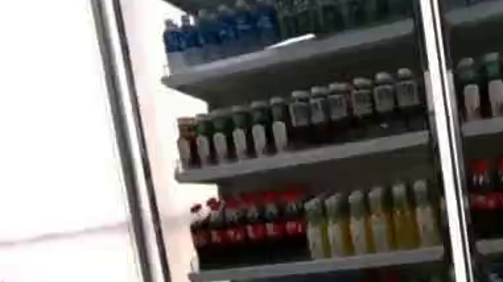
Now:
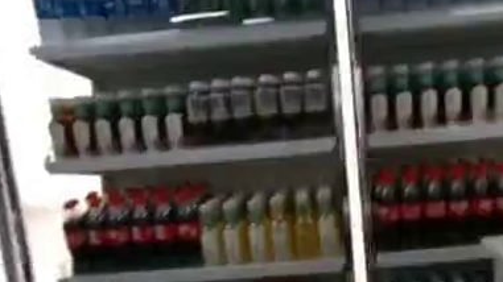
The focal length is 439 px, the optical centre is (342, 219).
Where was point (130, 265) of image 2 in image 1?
[246, 260]
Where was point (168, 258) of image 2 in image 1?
[278, 253]
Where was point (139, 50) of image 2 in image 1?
[247, 68]
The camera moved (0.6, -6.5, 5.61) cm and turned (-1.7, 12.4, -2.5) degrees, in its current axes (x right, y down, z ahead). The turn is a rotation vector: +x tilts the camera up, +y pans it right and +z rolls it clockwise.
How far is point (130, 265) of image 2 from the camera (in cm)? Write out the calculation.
In image 1: (246, 260)
Lens distortion: small
With the camera's turn undone = (246, 260) rotated by (1.7, -12.4, 2.5) degrees = (139, 243)
Disparity in y = 243 − 265 = -22 px
Pixels from centre = 243 − 219 = 24 px
Depth = (focal length × move down − pixels from centre × move ahead) ÷ disparity = (439 × (-6.5) − 24 × 5.61) ÷ (-22) = (-2853.5 − 134.64) ÷ (-22) = -2988.14 ÷ (-22) = 135.8 cm
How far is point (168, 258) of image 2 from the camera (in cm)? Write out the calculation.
In image 1: (278, 253)
Lens distortion: small
With the camera's turn undone = (278, 253) rotated by (1.7, -12.4, 2.5) degrees = (175, 236)
Disparity in y = 236 − 258 = -22 px
Pixels from centre = 236 − 219 = 17 px
Depth = (focal length × move down − pixels from centre × move ahead) ÷ disparity = (439 × (-6.5) − 17 × 5.61) ÷ (-22) = (-2853.5 − 95.37) ÷ (-22) = -2948.87 ÷ (-22) = 134.0 cm
